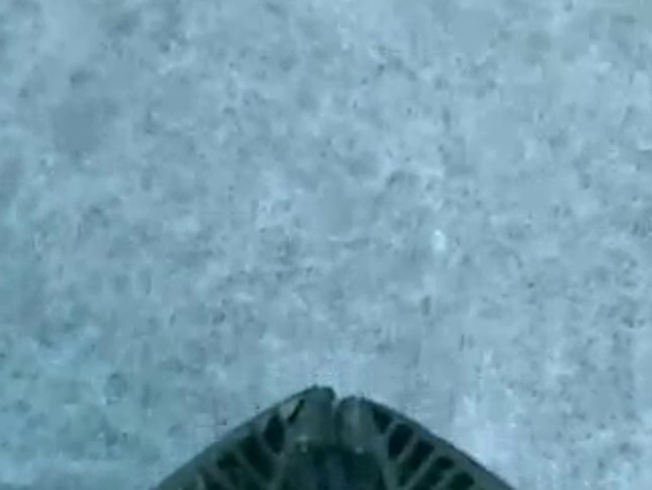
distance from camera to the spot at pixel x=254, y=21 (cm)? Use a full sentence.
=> The camera sees the spot at pixel x=254, y=21 at a depth of 17.0 cm.
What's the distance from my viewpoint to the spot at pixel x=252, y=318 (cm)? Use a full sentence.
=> The range from the camera to the spot at pixel x=252, y=318 is 15.5 cm.
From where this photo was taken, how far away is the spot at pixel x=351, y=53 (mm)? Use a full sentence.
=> The estimated depth of the spot at pixel x=351, y=53 from the camera is 170 mm.
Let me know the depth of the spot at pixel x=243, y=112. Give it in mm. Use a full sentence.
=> The spot at pixel x=243, y=112 lies at roughly 165 mm from the camera.
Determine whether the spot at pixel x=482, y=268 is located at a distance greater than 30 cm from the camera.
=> no
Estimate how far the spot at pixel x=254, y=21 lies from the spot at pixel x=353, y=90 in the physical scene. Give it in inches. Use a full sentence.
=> A string stretched from the spot at pixel x=353, y=90 to the spot at pixel x=254, y=21 would measure 0.9 in.
